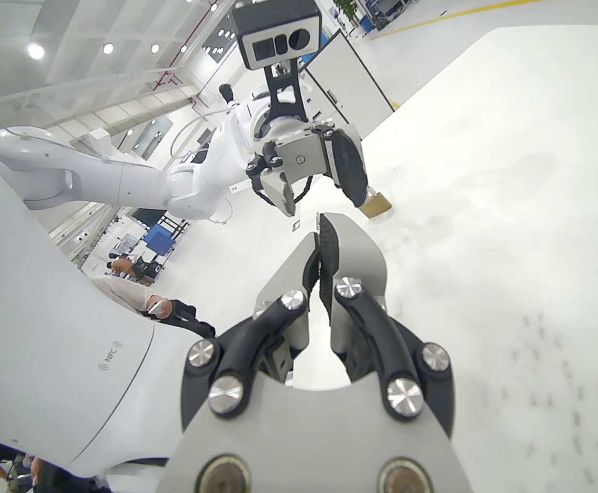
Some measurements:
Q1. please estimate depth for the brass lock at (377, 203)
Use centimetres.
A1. ~37.1 centimetres

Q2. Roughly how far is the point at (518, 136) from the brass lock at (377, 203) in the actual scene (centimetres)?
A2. ~18.9 centimetres

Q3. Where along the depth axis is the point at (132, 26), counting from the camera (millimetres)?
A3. ~3625 millimetres

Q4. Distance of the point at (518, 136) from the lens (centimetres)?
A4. ~26.1 centimetres

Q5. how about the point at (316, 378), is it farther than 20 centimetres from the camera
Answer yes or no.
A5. Yes

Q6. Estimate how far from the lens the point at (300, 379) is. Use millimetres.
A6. ~309 millimetres

